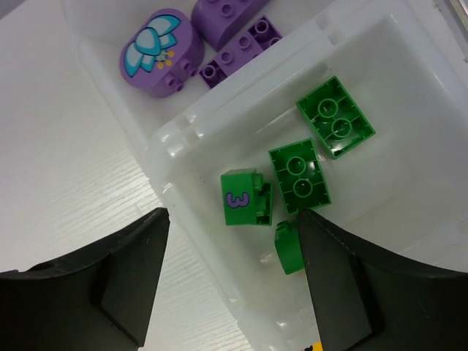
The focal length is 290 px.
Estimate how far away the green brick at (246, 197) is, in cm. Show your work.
Physical size ≈ 3.5 cm
Edges: (223, 197), (272, 197)
Size in the image = 272 - 223 = 49 px
Depth = focal length · physical size / size in the image = 290 · 3.5 / 49 = 20.7 cm
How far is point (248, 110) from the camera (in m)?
0.150
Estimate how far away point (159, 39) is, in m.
0.198
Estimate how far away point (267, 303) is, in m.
0.187
